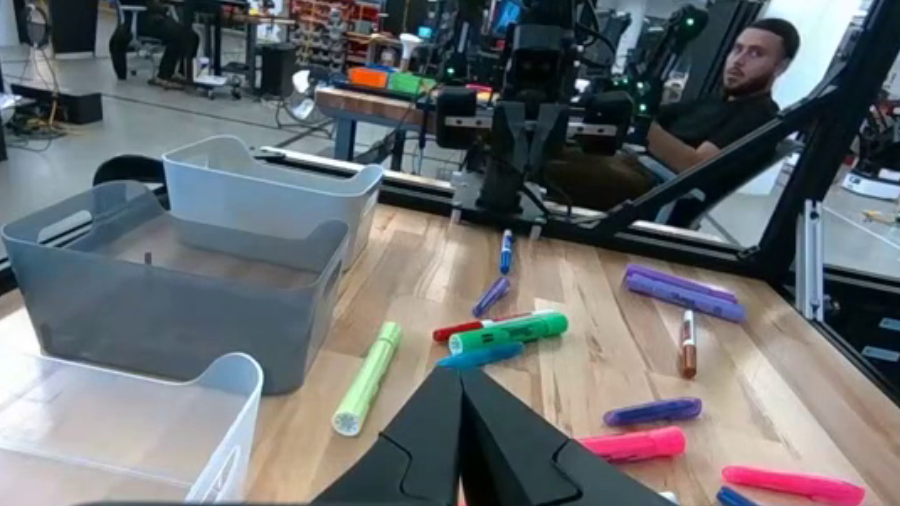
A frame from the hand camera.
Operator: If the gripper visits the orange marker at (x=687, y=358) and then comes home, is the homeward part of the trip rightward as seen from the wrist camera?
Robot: no
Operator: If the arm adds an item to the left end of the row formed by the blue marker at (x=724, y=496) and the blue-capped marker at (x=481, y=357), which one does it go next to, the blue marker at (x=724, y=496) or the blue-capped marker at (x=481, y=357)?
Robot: the blue-capped marker
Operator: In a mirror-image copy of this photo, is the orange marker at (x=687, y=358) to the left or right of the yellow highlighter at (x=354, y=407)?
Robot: left
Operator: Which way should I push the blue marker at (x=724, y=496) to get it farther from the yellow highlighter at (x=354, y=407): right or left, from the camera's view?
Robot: right
